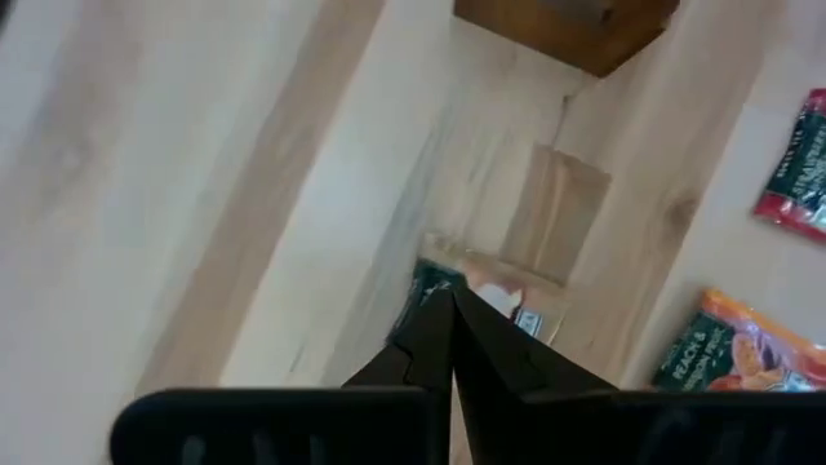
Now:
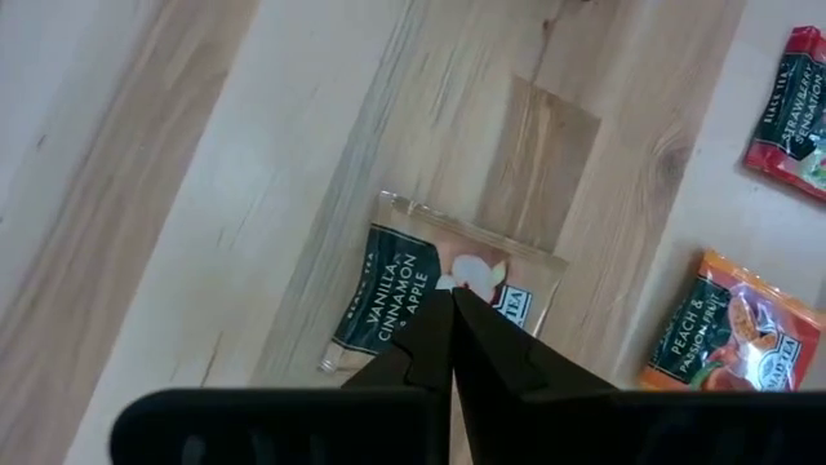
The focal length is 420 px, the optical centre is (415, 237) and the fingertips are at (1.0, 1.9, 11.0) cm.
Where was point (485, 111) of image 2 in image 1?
[511, 171]
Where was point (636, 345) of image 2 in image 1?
[641, 369]
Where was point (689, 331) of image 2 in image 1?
[691, 359]
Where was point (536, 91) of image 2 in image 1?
[554, 153]
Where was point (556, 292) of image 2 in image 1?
[566, 317]
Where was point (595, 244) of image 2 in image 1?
[604, 280]
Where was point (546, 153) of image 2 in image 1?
[562, 203]
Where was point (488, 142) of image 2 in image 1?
[512, 195]
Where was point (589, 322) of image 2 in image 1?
[595, 346]
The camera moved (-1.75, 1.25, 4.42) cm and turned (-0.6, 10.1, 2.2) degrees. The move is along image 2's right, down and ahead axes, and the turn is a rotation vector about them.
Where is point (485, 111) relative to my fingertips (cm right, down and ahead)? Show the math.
In image 1: (511, 171)
Lens distortion: small
With the camera's turn undone = (511, 171) rotated by (0.6, -10.1, -2.2) degrees = (433, 166)
Shift in y = 166 − 111 = 55 px
Pixels from centre = 166 − 237 = -71 px
Depth = (focal length × move down − pixels from centre × move ahead) ÷ shift = (420 × 1.25 − (-71) × 4.42) ÷ 55 = (525 − (-313.82)) ÷ 55 = 838.82 ÷ 55 = 15.3 cm
Right of the camera = (x − centre x) × depth ÷ focal length = (485 − 415) × 15.3 ÷ 420 = 2.5 cm
Down from the camera = (y − centre y) × depth ÷ focal length = (111 − 237) × 15.3 ÷ 420 = -4.6 cm
From the fingertips = (right, down, depth) − fingertips = (2.5, -4.6, 15.3) − (1.0, 1.9, 11.0) = (1.5, -6.5, 4.3) cm
Would closing now pinch that exact spot? no
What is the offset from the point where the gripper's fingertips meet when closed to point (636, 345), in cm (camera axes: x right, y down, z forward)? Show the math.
In image 1: (641, 369)
Lens distortion: small
With the camera's turn undone = (641, 369) rotated by (0.6, -10.1, -2.2) degrees = (557, 348)
Shift in x = 557 − 636 = -79 px
Pixels from centre = 557 − 415 = 142 px
Depth = (focal length × move right − pixels from centre × move ahead) ÷ shift = (420 × (-1.75) − 142 × 4.42) ÷ (-79) = (-735 − 627.64) ÷ (-79) = -1362.64 ÷ (-79) = 17.2 cm
Right of the camera ≈ 9.2 cm
Down from the camera ≈ 4.5 cm
From the fingertips = (right, down, depth) − fingertips = (9.2, 4.5, 17.2) − (1.0, 1.9, 11.0) = (8.2, 2.6, 6.2) cm
Would closing now pinch that exact spot? no
